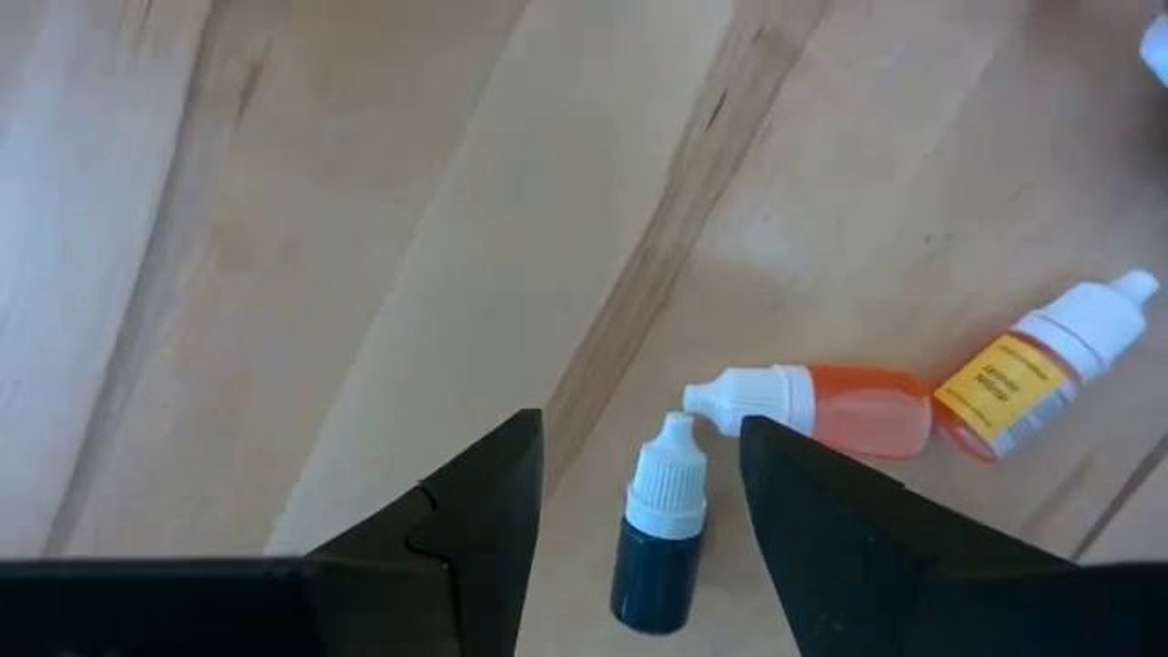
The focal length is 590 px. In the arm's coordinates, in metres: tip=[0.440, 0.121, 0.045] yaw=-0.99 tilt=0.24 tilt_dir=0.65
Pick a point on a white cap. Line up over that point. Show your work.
White cap: pixel (668, 482)
Going straight down, the gripper lands at: (636, 406)
Gap right in the picture ≈ 0.006 m
Gap up in the picture ≈ -0.013 m
Picture right, in the arm's axes = (cos(yaw), sin(yaw)) = (cos(-0.99), sin(-0.99)) = (0.549, -0.836)
Picture up, in the arm's axes = (-sin(yaw), cos(yaw)) = (0.836, 0.549)
Move = gap right * picture right + gap up * picture up = 0.006 * (0.549, -0.836) + (-0.013) * (0.836, 0.549) = (-0.008, -0.012) m
Goal = tip + move = (0.440, 0.121) + (-0.008, -0.012) = (0.432, 0.109) m
Distance to move = sqrt((-0.008)^2 + (-0.012)^2) = 0.014 m
Lined up before moving (within 0.02 m)? 0.014 < 0.02, so yes
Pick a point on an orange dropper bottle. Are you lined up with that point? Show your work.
Orange dropper bottle: pixel (831, 406)
Going straight down, the gripper lands at: (636, 406)
Gap right in the picture ≈ 0.037 m
Gap up in the picture ≈ 0.004 m
Picture right, in the arm's axes = (cos(yaw), sin(yaw)) = (cos(-0.99), sin(-0.99)) = (0.549, -0.836)
Picture up, in the arm's axes = (-sin(yaw), cos(yaw)) = (0.836, 0.549)
Move = gap right * picture right + gap up * picture up = 0.037 * (0.549, -0.836) + 0.004 * (0.836, 0.549) = (0.024, -0.029) m
Goal = tip + move = (0.440, 0.121) + (0.024, -0.029) = (0.464, 0.092) m
Distance to move = sqrt(0.024^2 + (-0.029)^2) = 0.038 m
Lined up (within 0.02 m)? 0.038 >= 0.02, so no
